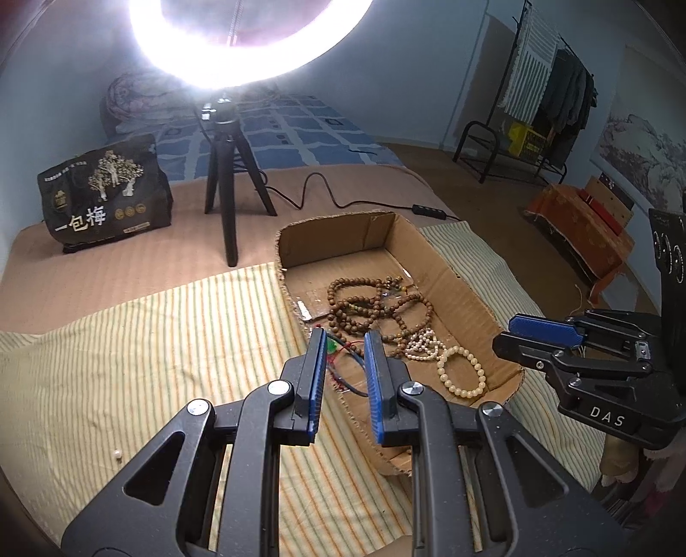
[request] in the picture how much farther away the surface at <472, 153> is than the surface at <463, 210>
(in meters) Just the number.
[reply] 0.76
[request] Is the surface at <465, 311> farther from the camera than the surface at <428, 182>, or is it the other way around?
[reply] surface at <428, 182>
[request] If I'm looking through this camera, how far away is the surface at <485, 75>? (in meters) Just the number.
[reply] 1.43
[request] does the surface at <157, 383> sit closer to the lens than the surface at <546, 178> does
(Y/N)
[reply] Y
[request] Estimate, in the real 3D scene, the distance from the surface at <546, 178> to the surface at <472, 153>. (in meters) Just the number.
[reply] 1.25
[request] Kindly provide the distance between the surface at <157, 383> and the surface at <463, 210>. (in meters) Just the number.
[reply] 1.37
